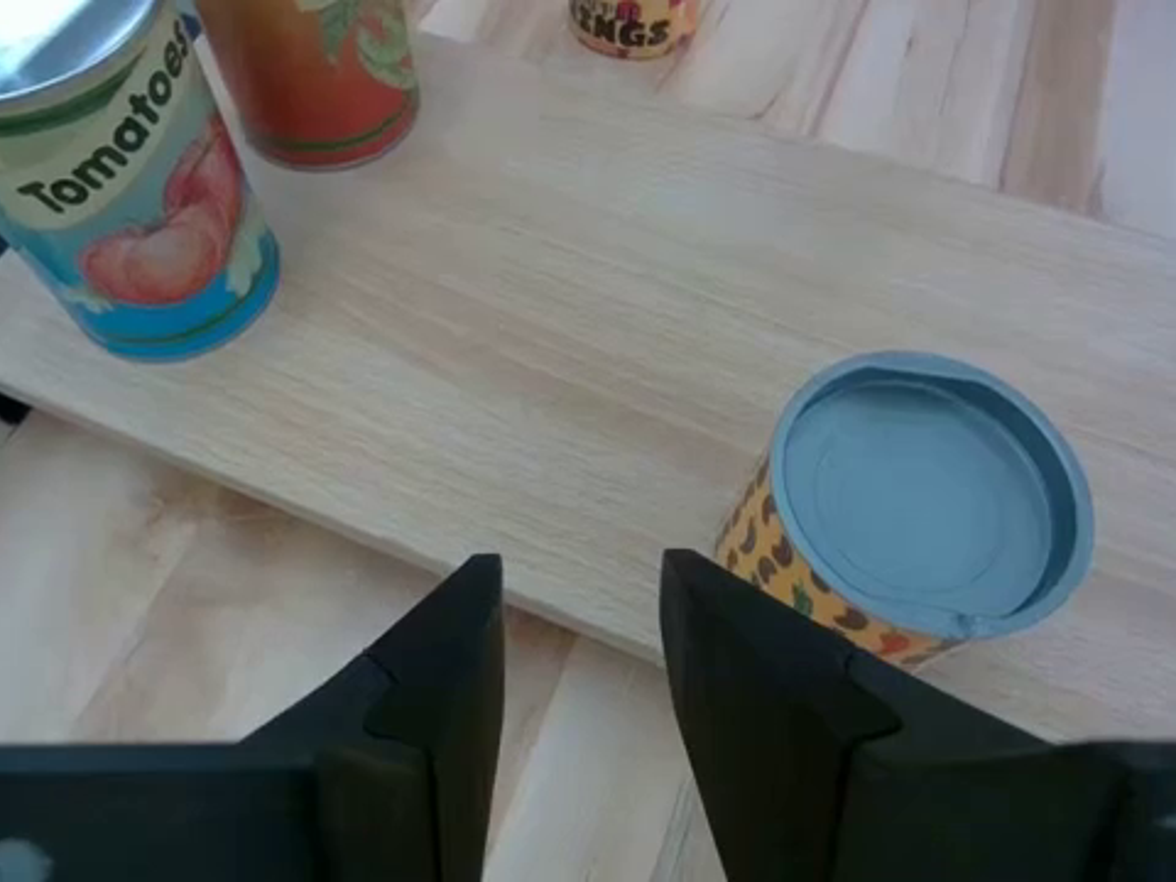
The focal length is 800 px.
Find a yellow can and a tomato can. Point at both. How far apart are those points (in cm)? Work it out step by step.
Yellow can: pixel (919, 513), depth ≈ 16.8 cm
Tomato can: pixel (84, 182), depth ≈ 18.2 cm
Gap in the image plane ≈ 20.0 cm
Depth gap = 18.2 - 16.8 = 1.4 cm
Straight-line distance = sqrt(gap in the image plane^2 + depth gap^2) = sqrt(20.0^2 + 1.4^2) = 20.0 cm
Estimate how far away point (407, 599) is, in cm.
25.8
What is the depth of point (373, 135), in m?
0.274
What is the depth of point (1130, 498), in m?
0.221
